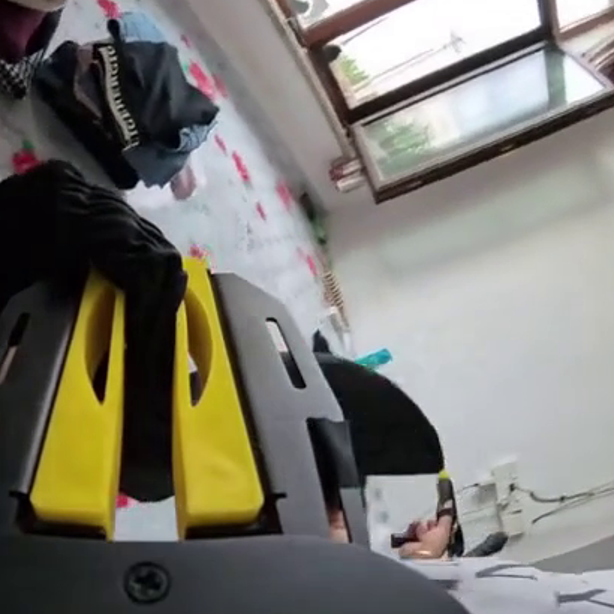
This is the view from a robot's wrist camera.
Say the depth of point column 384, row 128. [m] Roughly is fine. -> 2.7 m
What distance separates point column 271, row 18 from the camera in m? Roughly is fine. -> 1.8 m
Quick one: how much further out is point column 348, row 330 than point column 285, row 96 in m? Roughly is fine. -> 0.3 m
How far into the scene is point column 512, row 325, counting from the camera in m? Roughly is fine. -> 2.3 m
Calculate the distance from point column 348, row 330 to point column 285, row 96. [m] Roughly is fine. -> 1.4 m
